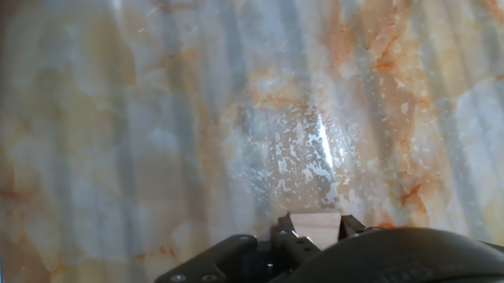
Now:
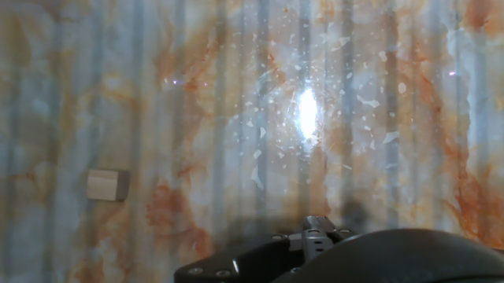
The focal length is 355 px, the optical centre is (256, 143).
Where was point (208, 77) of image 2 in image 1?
[407, 46]
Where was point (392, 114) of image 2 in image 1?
out of view
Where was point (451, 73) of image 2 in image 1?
out of view
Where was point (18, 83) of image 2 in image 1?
[122, 110]
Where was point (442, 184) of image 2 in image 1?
out of view
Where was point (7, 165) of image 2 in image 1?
[125, 239]
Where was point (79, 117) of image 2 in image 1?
[226, 142]
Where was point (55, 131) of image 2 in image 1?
[194, 171]
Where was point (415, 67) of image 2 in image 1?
out of view
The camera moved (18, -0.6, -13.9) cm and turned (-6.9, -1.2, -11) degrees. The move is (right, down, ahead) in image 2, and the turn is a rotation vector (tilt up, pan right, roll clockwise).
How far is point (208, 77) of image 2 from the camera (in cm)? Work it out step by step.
In image 1: (407, 46)
Lens distortion: small
With the camera's turn undone = (407, 46) rotated by (6.9, 1.2, 11) degrees = (442, 31)
Parallax in x = 442 − 208 = 234 px
Pixels from centre = 442 − 256 = 186 px
Depth = (focal length × move right − pixels from centre × move ahead) / parallax = (355 × 18 − 186 × (-13.9)) / 234 = (6390 − (-2585.4)) / 234 = 8975.4 / 234 = 38.4 cm
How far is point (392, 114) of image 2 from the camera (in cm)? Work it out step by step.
In image 1: out of view, so can't triangulate
Depth ≈ 37.3 cm
